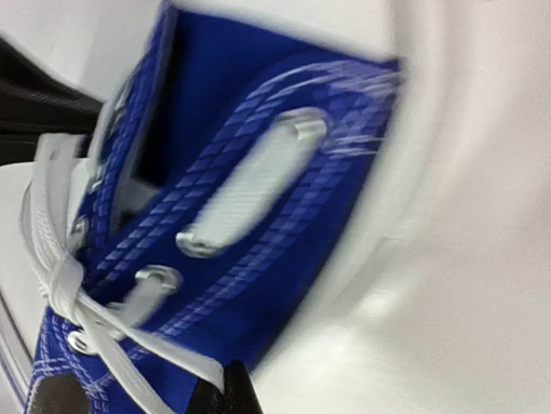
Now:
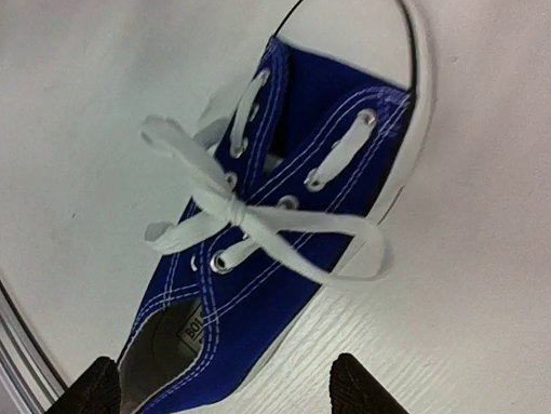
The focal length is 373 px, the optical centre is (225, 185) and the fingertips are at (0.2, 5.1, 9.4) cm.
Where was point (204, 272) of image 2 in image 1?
[66, 349]
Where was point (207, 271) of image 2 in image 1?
[69, 348]
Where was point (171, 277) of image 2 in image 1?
[44, 344]
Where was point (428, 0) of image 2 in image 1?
out of view
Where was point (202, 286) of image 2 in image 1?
[69, 362]
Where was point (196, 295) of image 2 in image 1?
[69, 370]
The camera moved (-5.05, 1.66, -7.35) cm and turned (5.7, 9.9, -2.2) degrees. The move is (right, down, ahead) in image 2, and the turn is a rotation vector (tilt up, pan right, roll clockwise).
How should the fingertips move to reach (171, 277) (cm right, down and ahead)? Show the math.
Same point in image 1: (44, 344)
Lens distortion: too large to triangulate
Estimated depth ≈ 15.6 cm
Right of the camera = (x − centre x) × depth ÷ focal length = (171 − 225) × 15.6 ÷ 373 = -2.3 cm
Down from the camera = (y − centre y) × depth ÷ focal length = (277 − 185) × 15.6 ÷ 373 = 3.8 cm
From the fingertips = (right, down, depth) − fingertips = (-2.3, 3.8, 15.6) − (0.2, 5.1, 9.4) = (-2.5, -1.3, 6.2) cm
Between the fingers? no
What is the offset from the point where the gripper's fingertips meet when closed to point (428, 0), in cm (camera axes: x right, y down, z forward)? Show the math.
Same point in image 1: out of view, so can't triangulate
Estimated depth ≈ 16.6 cm
Right of the camera ≈ 11.1 cm
Down from the camera ≈ -10.1 cm
From the fingertips = (right, down, depth) − fingertips = (11.1, -10.1, 16.6) − (0.2, 5.1, 9.4) = (10.9, -15.2, 7.2) cm
Between the fingers? no
